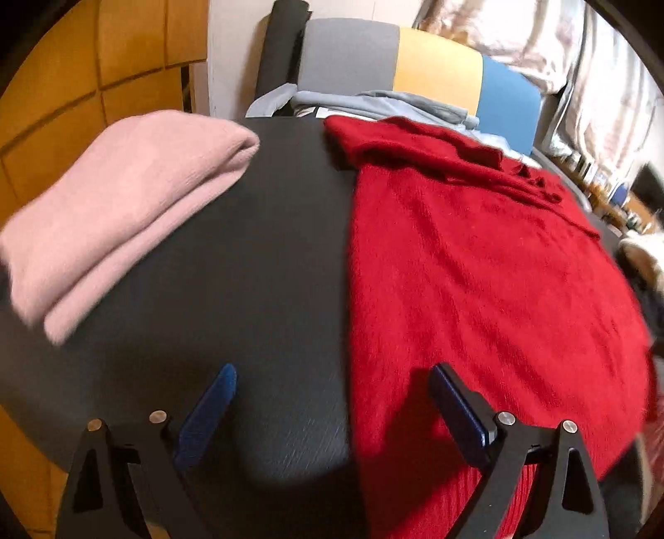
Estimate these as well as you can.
Estimate the camera's range to the spot at pixel (390,424).
0.10 m

How far into the scene is the spot at pixel (492,294), counting from the camera?
0.14 m

From this vantage point, how far off is the spot at pixel (383,340)?
0.12 m

how far away is the spot at pixel (388,337) from the camera in this shot
0.13 m

